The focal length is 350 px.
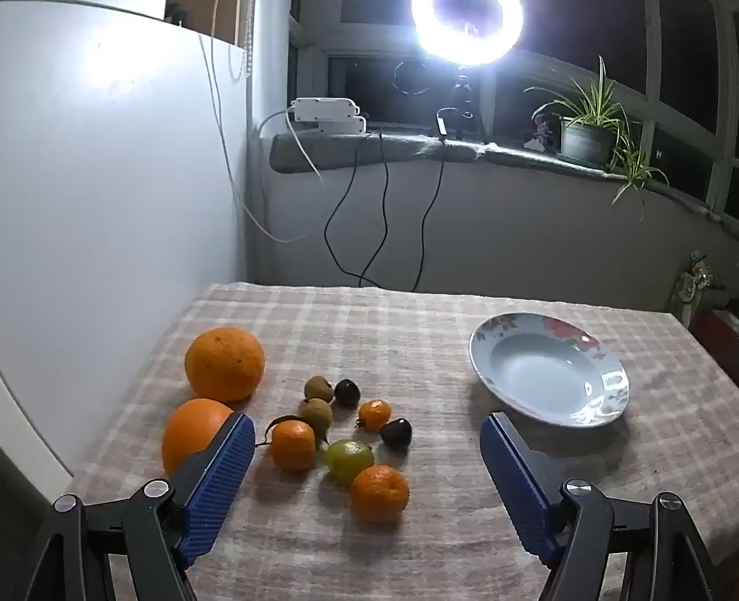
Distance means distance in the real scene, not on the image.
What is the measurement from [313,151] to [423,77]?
929mm

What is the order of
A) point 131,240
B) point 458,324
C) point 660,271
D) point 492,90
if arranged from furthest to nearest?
point 492,90, point 660,271, point 458,324, point 131,240

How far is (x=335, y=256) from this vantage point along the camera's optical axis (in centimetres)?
73.6

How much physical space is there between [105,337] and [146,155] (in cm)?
20.8

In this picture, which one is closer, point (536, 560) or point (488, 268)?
point (536, 560)

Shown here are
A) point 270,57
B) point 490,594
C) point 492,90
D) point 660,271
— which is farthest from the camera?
point 492,90

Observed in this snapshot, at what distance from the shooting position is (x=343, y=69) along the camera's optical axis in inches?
47.76

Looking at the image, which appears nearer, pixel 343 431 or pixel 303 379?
pixel 343 431

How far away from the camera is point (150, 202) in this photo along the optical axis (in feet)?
1.13

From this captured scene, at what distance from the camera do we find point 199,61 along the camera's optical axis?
383mm

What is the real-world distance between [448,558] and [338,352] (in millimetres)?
234

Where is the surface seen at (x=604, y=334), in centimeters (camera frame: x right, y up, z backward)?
(32.9, -4.3, -41.0)

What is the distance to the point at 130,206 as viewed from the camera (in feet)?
1.01

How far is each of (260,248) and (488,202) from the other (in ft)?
1.65

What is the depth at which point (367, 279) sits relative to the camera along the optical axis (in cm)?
76.4

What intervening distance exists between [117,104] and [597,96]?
94.8 centimetres

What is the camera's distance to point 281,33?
0.69 m

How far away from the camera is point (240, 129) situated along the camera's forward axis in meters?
0.59

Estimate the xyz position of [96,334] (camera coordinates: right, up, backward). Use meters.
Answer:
(-0.264, -0.028, -0.262)

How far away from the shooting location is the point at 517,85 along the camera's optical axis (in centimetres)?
116.1

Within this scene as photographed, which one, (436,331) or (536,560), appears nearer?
(536,560)

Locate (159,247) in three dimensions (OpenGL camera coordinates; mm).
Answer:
(-262, 70, -378)

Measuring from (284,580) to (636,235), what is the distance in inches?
38.42
